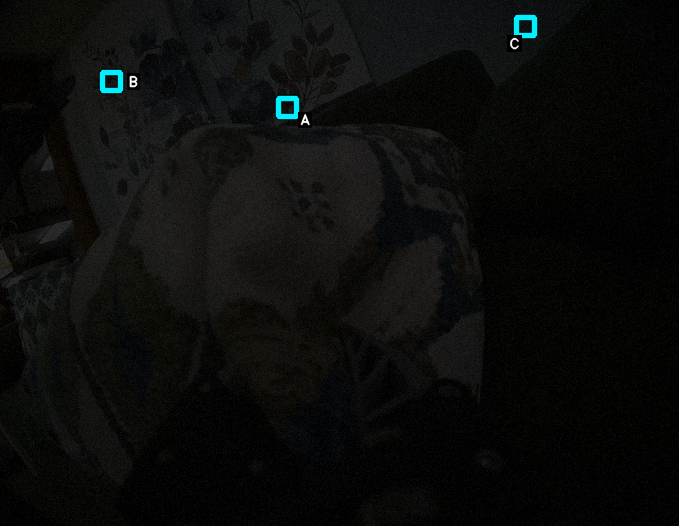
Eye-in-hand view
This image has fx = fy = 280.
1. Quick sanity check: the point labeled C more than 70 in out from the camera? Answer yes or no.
No.
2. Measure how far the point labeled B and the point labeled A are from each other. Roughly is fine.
I'd say 42 in.
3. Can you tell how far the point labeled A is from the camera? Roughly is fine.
Depth: 42 in.
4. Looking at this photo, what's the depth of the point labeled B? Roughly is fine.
I'd say 46 in.
